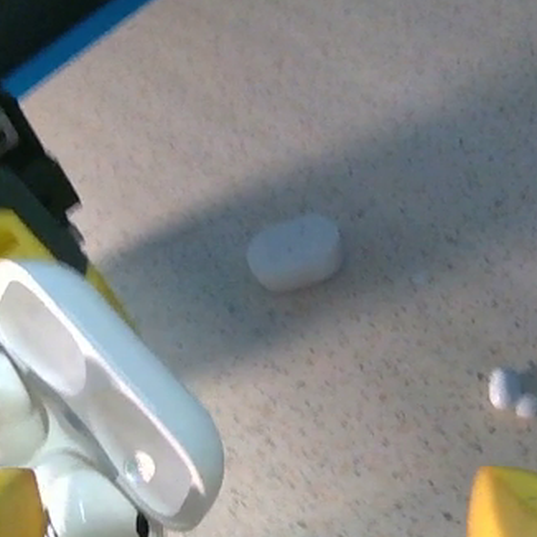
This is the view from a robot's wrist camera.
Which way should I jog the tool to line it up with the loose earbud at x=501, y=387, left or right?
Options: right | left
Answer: right
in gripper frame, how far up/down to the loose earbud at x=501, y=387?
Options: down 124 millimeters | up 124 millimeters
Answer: down 124 millimeters
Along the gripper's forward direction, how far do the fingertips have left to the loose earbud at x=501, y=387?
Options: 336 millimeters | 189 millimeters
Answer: 189 millimeters
